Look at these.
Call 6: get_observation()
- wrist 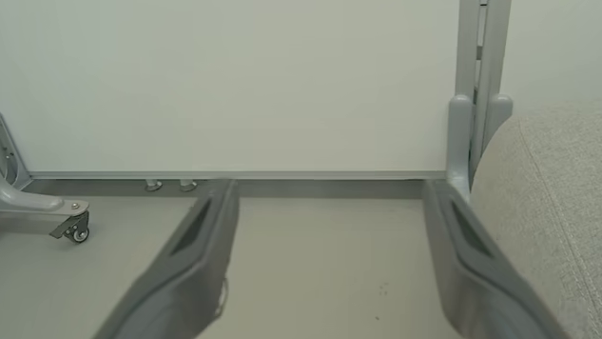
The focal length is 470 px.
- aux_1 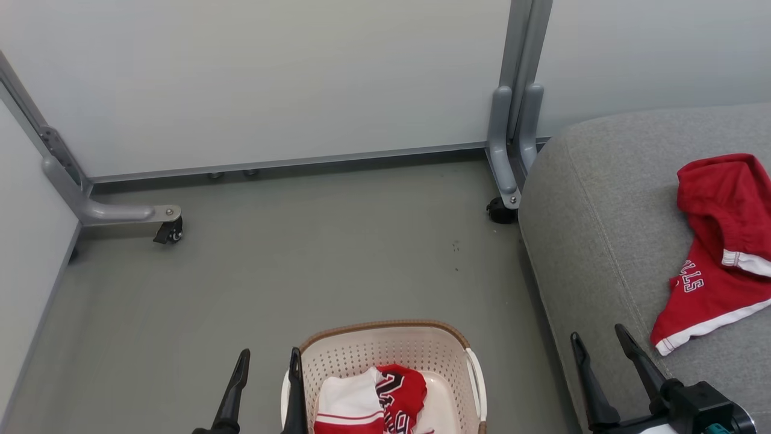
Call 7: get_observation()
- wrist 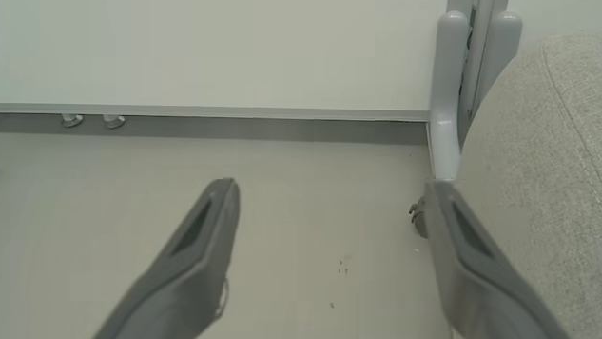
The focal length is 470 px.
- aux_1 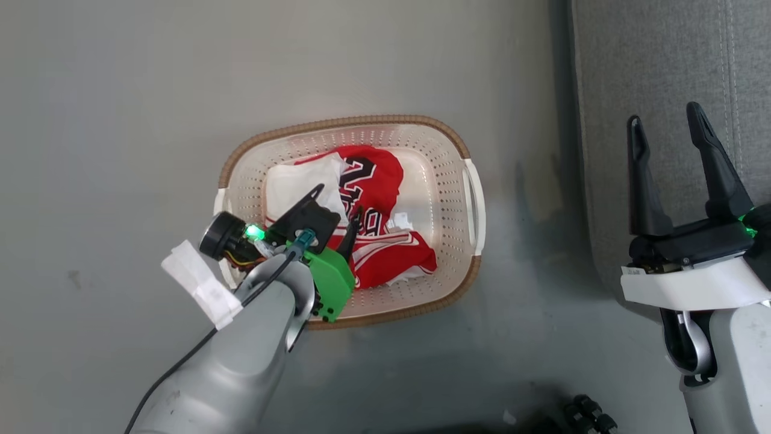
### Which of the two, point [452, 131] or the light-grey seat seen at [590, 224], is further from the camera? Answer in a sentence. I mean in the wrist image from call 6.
Comparing point [452, 131] with the light-grey seat seen at [590, 224], the object at greater depth is point [452, 131].

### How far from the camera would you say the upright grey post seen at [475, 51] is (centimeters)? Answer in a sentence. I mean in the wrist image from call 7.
The camera's distance to the upright grey post seen at [475, 51] comes out to 63.5 cm.

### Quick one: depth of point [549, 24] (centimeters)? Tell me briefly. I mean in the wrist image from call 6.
The depth of point [549, 24] is 73.4 cm.

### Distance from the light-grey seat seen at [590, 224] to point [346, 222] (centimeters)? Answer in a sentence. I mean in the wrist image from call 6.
From point [346, 222] to the light-grey seat seen at [590, 224] it is 60.1 cm.

